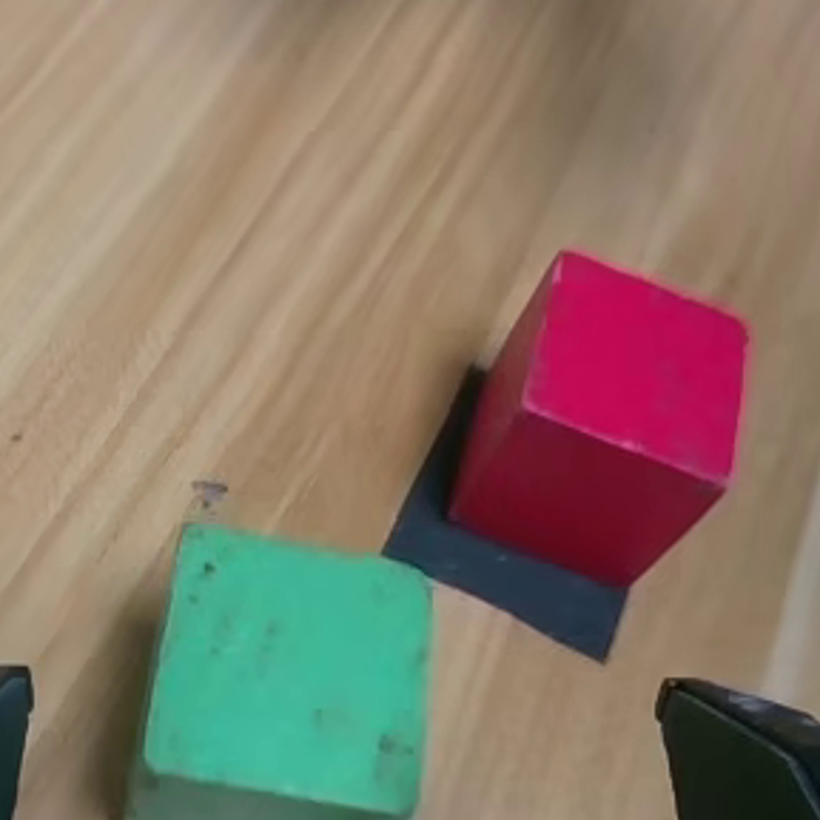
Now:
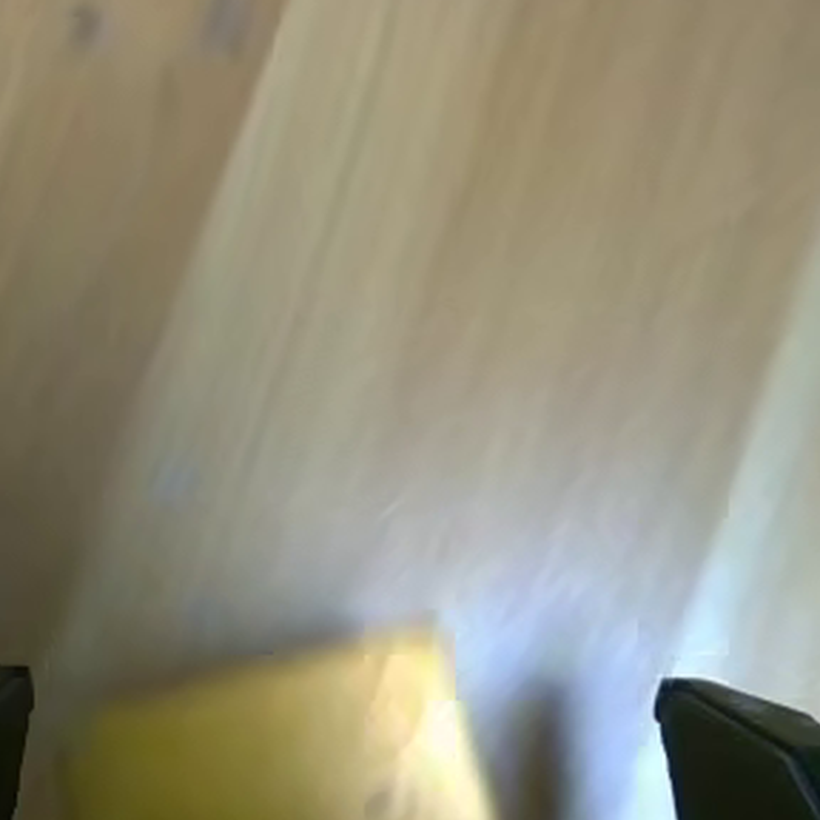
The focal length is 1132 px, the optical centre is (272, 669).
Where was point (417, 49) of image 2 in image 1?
[477, 733]
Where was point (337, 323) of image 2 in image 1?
out of view
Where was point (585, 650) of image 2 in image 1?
out of view
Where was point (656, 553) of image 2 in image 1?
out of view
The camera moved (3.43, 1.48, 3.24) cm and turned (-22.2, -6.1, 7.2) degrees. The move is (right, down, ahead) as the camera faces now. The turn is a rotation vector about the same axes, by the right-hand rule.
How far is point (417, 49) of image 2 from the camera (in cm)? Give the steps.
In image 1: (477, 733)
Lens distortion: too large to triangulate
Depth by eye ≈ 15.5 cm
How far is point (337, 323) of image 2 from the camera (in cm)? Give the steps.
In image 1: out of view, so can't triangulate
Depth by eye ≈ 15.2 cm
